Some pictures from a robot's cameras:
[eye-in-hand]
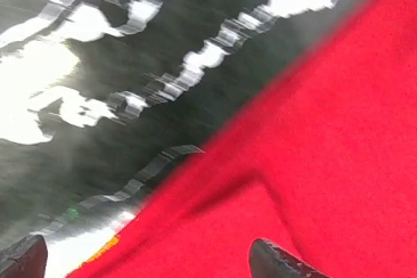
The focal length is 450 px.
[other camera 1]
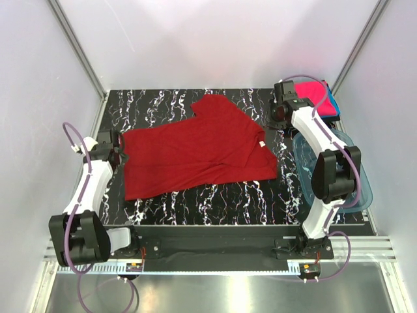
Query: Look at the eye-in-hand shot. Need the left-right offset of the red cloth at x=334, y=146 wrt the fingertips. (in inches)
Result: right by 4 in
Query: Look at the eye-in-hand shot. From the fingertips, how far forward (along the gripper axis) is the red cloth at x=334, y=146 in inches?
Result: roughly 4 in
